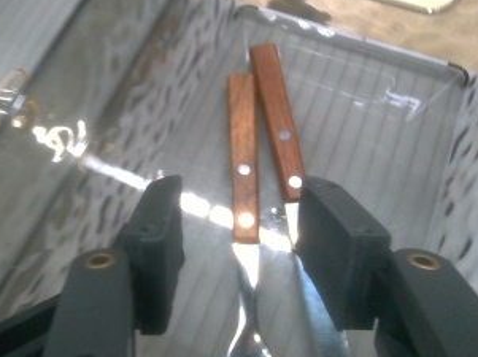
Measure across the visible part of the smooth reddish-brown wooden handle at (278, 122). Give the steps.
Real size ≈ 1.4 cm
Edges: (267, 125), (292, 119)
Size in the image = √((292 − 267)² + (125 − 119)²) = 26 px
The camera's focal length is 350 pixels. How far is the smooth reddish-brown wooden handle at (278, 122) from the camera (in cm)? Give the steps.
Depth = focal length × real size ÷ size in the image = 350 × 1.4 ÷ 26 = 18.8 cm
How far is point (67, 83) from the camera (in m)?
0.15
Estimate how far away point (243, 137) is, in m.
0.19
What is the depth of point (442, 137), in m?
0.20
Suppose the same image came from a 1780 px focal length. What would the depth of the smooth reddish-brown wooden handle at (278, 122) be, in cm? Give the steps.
Depth = focal length × real size ÷ size in the image = 1780 × 1.4 ÷ 26 = 95.8 cm
